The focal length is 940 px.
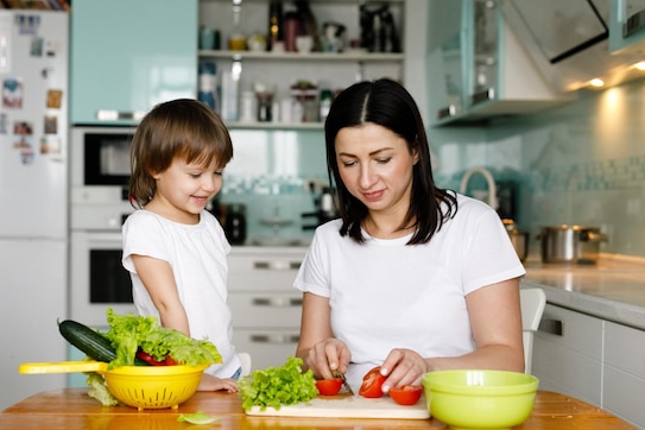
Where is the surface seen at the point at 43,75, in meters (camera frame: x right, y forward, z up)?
(-1.30, 4.40, 0.65)

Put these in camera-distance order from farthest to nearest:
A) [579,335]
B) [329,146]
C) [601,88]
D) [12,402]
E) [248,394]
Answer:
[12,402], [601,88], [579,335], [329,146], [248,394]

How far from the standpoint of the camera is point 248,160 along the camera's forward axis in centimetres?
502

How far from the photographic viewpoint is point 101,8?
14.7 feet

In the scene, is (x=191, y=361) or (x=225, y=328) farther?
(x=225, y=328)

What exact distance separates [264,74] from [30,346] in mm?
1840

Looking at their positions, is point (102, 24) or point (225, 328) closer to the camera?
point (225, 328)

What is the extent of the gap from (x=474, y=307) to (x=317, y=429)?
1.93ft

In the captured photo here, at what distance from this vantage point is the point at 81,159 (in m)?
4.43

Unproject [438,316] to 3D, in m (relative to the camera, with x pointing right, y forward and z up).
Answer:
(0.23, 1.86, -0.20)

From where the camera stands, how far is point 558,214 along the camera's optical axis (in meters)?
3.98

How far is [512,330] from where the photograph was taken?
1783 millimetres

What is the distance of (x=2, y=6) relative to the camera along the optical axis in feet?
14.8

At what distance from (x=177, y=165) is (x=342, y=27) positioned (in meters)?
3.16

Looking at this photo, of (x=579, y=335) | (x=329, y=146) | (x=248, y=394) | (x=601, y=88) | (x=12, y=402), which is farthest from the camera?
(x=12, y=402)

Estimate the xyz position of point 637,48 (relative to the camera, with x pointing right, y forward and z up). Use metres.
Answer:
(0.85, 2.56, 0.45)

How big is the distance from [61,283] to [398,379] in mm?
3199

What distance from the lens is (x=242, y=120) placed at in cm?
484

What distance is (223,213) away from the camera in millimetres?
4799

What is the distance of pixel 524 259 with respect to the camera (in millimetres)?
3641

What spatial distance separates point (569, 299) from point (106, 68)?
9.10ft

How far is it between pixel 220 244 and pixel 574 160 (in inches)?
83.0
